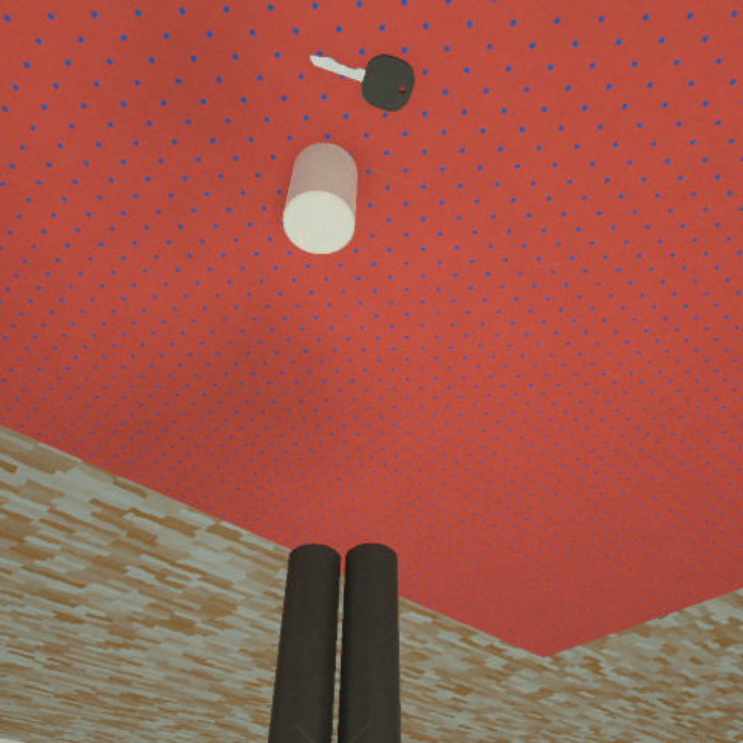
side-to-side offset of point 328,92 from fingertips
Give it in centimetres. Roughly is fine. 2 to the left
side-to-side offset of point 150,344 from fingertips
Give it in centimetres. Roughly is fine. 17 to the left
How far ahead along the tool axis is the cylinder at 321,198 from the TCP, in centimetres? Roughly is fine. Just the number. 23
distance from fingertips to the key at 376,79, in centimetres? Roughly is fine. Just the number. 29
